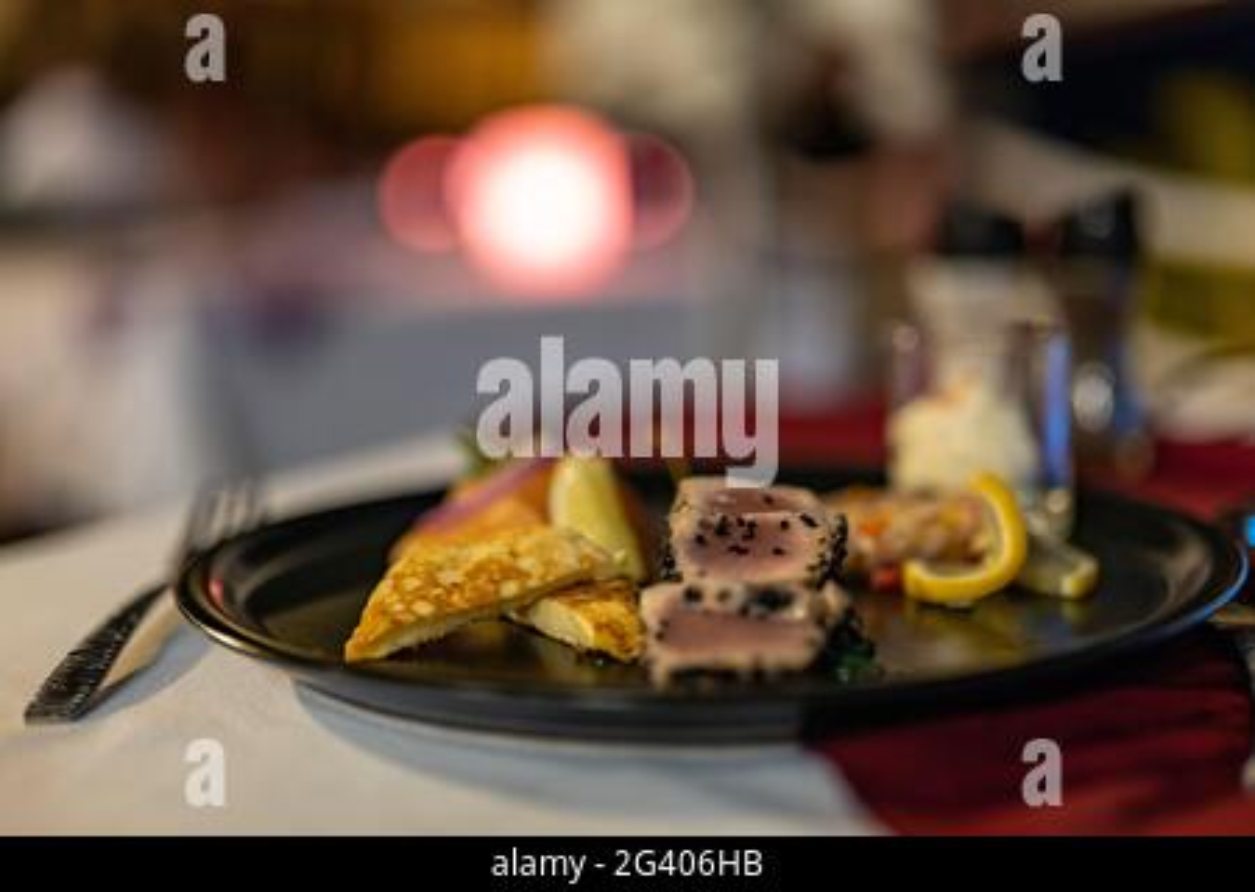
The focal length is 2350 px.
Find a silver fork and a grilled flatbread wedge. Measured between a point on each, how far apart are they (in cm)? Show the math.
Silver fork: pixel (126, 620), depth ≈ 65.3 cm
Grilled flatbread wedge: pixel (469, 586), depth ≈ 61.9 cm
Difference in the image plane ≈ 9.8 cm
Depth difference = 65.3 - 61.9 = 3.4 cm
Straight-line distance = sqrt(difference in the image plane^2 + depth difference^2) = sqrt(9.8^2 + 3.4^2) = 10.4 cm
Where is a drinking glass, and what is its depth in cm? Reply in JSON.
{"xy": [985, 413], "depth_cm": 80.6}
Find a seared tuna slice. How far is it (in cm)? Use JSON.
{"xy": [737, 628], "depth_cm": 56.7}
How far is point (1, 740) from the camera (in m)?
0.578
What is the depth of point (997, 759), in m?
0.548
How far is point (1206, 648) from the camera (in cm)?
62.2
